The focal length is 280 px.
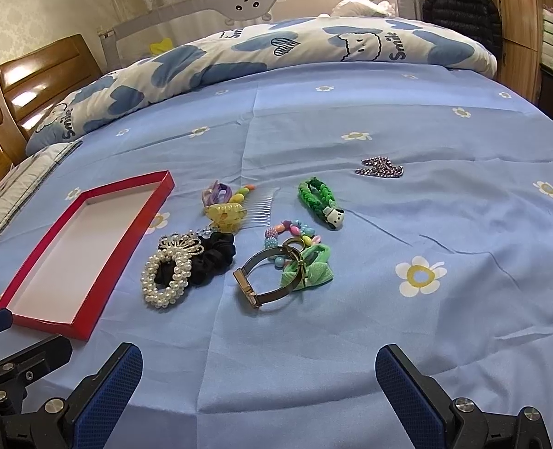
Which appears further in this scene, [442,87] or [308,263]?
[442,87]

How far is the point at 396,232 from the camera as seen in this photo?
27.0 centimetres

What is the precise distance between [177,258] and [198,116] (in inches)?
20.69

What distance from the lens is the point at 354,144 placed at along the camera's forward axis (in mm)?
430

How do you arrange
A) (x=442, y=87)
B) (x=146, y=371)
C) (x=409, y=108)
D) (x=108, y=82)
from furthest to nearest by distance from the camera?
(x=108, y=82) → (x=442, y=87) → (x=409, y=108) → (x=146, y=371)

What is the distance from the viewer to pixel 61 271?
316 mm

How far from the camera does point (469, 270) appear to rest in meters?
0.202

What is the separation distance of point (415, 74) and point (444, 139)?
511 millimetres

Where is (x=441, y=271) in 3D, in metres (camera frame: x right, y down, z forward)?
(0.144, 0.036, 0.214)

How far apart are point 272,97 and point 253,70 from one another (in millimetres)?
284

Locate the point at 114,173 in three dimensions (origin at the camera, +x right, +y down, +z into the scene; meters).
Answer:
(-0.341, -0.119, 0.531)

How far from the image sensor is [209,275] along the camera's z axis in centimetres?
26.6

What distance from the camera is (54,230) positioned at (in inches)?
14.87

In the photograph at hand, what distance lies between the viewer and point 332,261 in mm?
256

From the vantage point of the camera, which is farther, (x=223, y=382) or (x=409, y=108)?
(x=409, y=108)

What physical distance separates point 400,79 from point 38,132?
4.408 ft

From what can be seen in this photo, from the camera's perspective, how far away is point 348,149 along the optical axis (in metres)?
0.419

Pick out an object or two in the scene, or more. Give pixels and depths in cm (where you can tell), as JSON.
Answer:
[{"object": "green braided band", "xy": [316, 199]}, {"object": "chain", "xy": [381, 168]}, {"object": "pearl bracelet", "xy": [164, 277]}, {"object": "black scrunchie", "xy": [213, 257], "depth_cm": 26.2}, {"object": "watch", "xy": [266, 277], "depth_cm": 25.5}, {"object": "shallow red box", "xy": [123, 252], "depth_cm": 29.6}]
